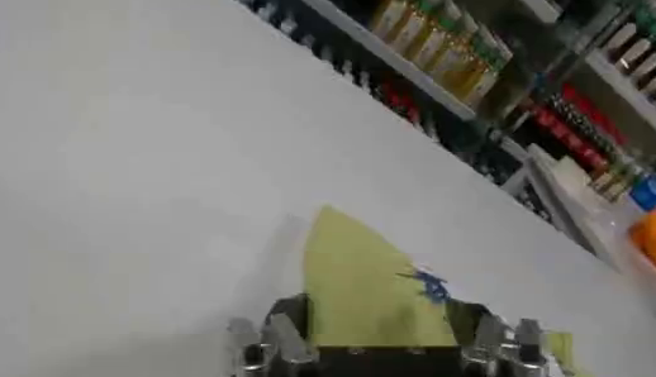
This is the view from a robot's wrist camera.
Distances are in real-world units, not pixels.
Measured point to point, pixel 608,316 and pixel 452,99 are 88 cm apart.
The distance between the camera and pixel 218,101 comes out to 31 cm.
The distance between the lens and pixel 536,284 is 40 cm.
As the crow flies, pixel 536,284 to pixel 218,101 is 34 cm.
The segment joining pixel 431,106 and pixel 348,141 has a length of 111 cm.
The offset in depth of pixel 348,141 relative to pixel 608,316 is -8 cm.
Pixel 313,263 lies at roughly 25 cm from the camera.
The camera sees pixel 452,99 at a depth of 124 cm.
